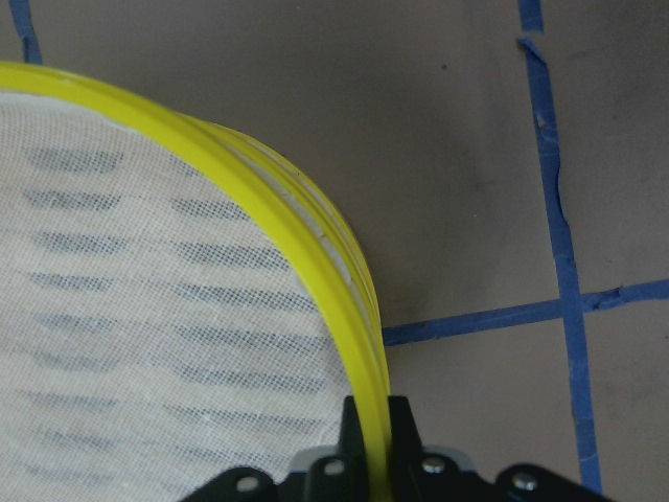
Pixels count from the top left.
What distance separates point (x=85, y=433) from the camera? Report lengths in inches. 6.7 inches
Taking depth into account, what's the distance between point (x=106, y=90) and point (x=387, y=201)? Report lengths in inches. 5.8 inches
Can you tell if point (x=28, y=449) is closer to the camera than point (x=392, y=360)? yes
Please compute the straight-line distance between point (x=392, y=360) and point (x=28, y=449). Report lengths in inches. 6.4 inches
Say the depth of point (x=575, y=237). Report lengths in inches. 9.4 inches
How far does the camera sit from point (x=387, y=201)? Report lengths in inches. 9.5 inches
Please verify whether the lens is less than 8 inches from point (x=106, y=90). yes
